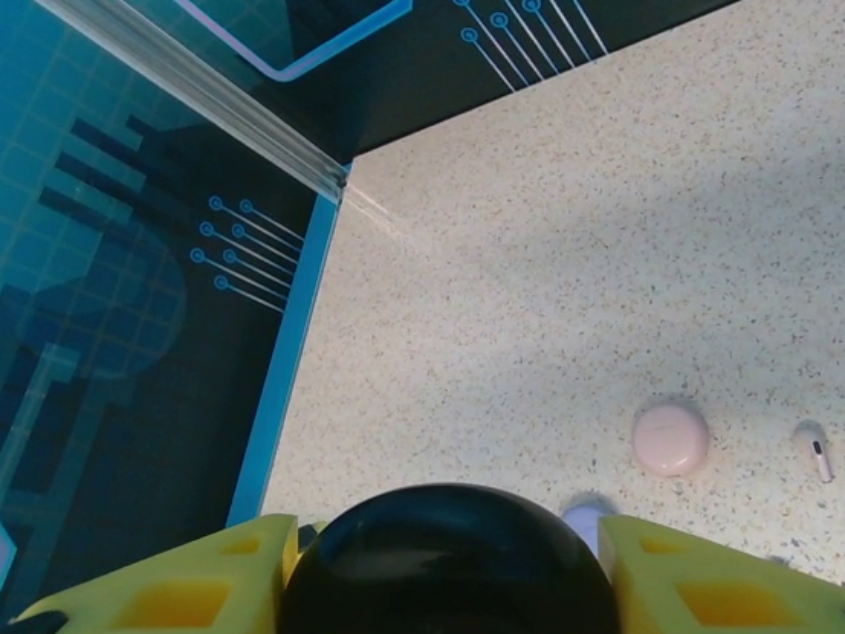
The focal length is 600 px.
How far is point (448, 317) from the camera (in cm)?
59.4
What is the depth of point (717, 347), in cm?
41.5
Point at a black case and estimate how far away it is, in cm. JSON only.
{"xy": [448, 604], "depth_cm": 7.2}
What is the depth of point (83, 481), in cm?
60.4
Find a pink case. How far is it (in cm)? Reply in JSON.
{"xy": [670, 439], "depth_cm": 39.3}
